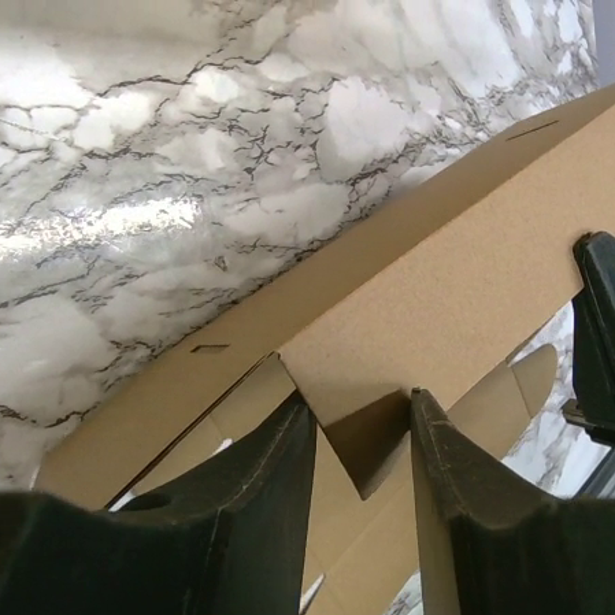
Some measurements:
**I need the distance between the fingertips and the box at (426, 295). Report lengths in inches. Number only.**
1.4

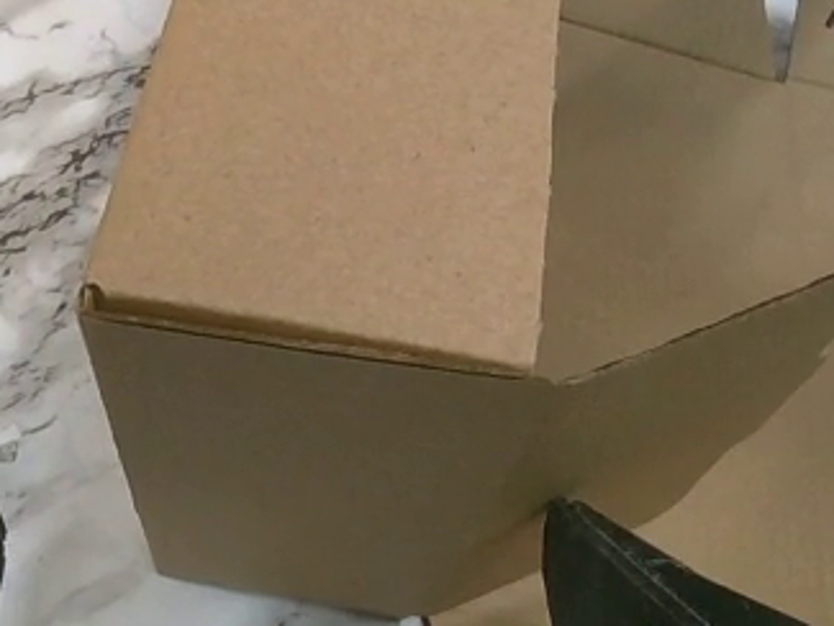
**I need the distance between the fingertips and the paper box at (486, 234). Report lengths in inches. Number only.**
2.4

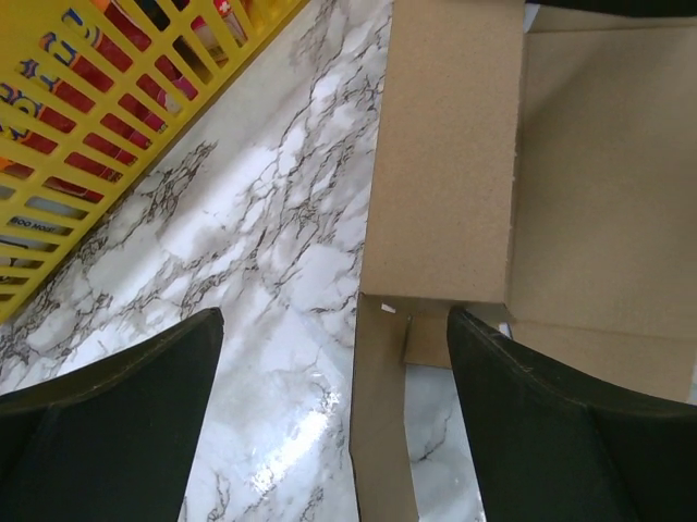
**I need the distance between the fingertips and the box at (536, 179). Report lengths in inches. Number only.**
6.0

